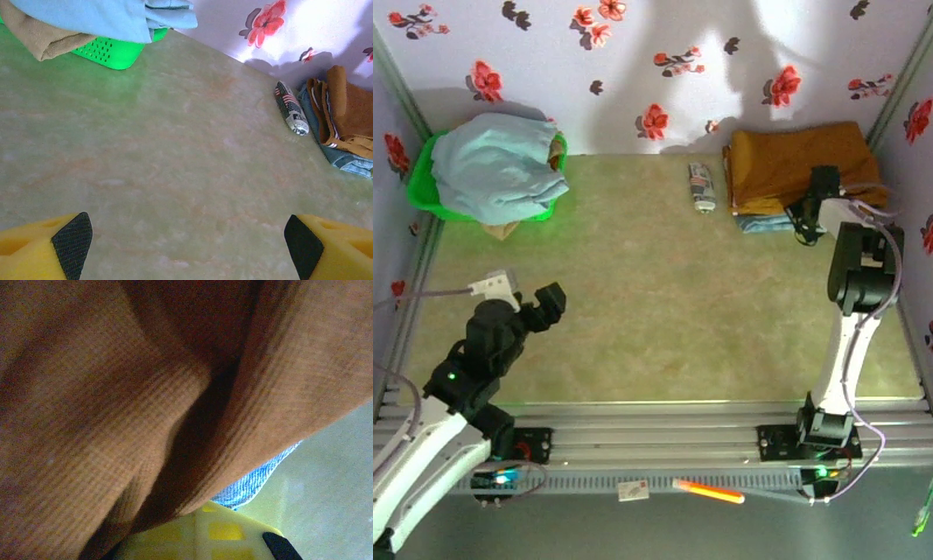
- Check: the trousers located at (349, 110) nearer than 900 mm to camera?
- yes
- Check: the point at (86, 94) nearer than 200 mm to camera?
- no
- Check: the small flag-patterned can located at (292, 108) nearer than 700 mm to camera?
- yes
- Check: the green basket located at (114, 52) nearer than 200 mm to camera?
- no
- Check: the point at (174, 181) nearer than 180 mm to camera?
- no
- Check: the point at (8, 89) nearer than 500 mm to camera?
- yes
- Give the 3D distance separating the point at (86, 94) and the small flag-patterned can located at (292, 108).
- 440 mm
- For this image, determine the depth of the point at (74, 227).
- 85 mm
